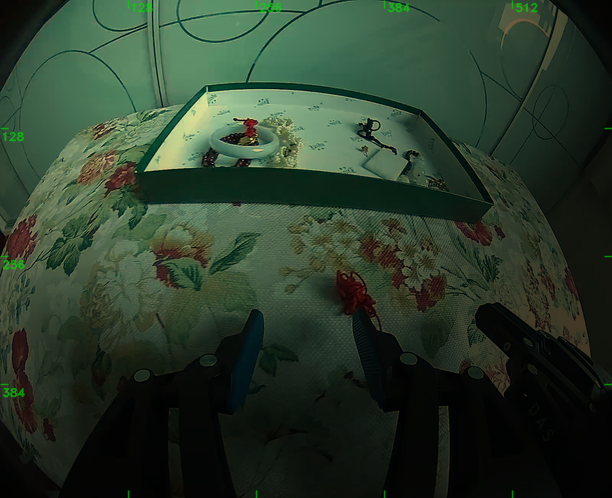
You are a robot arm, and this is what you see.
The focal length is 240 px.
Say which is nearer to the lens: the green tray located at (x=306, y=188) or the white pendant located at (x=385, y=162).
The green tray.
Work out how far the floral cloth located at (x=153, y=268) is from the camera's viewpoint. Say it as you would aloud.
One hundred thirty-seven millimetres.
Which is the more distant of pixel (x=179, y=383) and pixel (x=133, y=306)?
Pixel (x=133, y=306).
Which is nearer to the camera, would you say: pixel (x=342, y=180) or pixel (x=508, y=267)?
Pixel (x=342, y=180).
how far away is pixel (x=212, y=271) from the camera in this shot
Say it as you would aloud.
One hundred forty-four millimetres.
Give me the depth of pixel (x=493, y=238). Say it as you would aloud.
Two hundred seven millimetres.
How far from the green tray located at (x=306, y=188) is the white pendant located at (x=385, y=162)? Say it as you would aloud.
One hundred fifteen millimetres.
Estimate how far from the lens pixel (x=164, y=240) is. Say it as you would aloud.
One hundred fifty millimetres.
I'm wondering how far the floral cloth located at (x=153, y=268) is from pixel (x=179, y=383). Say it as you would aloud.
One hundred two millimetres.
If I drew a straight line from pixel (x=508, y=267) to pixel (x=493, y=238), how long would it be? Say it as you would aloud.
Thirty-eight millimetres.
